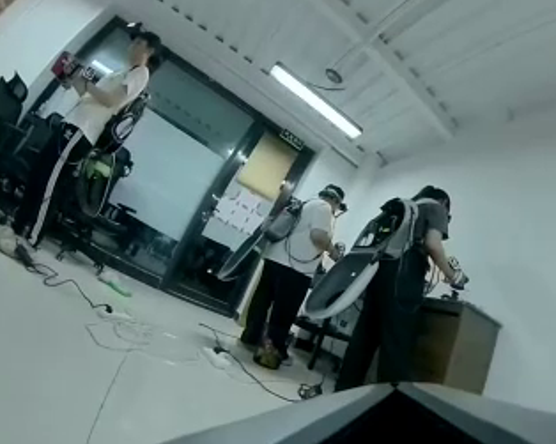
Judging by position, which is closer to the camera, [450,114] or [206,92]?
[450,114]

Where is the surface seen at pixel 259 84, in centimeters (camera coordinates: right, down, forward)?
(-32.5, -180.6, 355.9)

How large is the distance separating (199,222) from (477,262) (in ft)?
9.97

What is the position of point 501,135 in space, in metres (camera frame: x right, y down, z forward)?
(1.966, -0.907, 1.859)

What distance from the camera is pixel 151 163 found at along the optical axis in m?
3.38

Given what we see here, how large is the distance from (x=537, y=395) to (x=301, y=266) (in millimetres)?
1681

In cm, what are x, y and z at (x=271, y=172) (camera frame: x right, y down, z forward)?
(-9.6, -67.2, 379.7)

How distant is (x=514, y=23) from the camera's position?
4.386ft

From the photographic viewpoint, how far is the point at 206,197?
138.02 inches

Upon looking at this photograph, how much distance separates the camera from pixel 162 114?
3.50 m

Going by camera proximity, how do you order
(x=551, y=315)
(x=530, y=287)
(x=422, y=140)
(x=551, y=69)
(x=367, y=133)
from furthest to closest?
(x=367, y=133), (x=422, y=140), (x=551, y=69), (x=530, y=287), (x=551, y=315)

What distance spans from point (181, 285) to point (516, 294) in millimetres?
3349

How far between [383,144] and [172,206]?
277.9cm

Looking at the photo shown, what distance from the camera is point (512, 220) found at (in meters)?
1.39

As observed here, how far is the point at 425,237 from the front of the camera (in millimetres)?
1210

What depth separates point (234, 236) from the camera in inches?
139.06

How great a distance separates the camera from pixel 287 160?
12.742 feet

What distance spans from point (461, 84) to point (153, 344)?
10.378ft

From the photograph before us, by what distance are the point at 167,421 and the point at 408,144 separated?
11.668ft

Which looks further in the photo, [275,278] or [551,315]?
[275,278]

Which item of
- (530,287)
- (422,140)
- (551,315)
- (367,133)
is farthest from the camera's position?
(367,133)

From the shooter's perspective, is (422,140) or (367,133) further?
(367,133)

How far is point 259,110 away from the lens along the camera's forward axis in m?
3.88
